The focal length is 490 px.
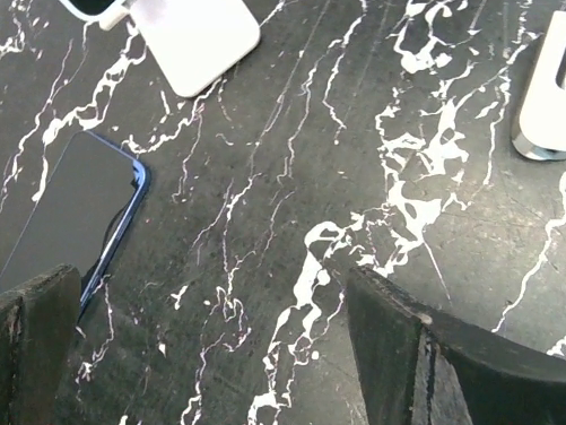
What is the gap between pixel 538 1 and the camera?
26.0 cm

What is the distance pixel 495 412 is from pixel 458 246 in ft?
0.66

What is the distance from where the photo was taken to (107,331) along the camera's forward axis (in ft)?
1.04

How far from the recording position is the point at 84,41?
1.138 ft

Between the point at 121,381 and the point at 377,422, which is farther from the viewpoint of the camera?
the point at 121,381

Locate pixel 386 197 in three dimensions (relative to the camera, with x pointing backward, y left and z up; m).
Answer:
(-0.272, -0.055, 0.008)

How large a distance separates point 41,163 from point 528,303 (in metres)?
0.32

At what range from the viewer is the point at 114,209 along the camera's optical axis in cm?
31.7

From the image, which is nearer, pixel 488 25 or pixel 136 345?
pixel 488 25

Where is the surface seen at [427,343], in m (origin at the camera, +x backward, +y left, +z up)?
(-0.090, -0.026, -0.024)

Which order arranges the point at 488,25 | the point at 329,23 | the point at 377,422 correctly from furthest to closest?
the point at 329,23, the point at 488,25, the point at 377,422

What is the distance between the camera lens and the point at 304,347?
0.28m

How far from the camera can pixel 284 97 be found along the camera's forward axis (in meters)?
0.30

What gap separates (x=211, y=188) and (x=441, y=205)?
5.24 inches

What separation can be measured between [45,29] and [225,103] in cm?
17.0

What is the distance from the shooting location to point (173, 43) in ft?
1.03

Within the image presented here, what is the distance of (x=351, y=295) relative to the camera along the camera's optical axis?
0.14m

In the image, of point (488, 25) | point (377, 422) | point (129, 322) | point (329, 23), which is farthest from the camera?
point (129, 322)

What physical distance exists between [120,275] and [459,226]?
8.24 inches

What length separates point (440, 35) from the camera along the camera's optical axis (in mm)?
273

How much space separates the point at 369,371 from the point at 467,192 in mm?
161

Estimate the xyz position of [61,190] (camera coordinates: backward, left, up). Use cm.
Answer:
(-33.2, 15.6, 1.6)
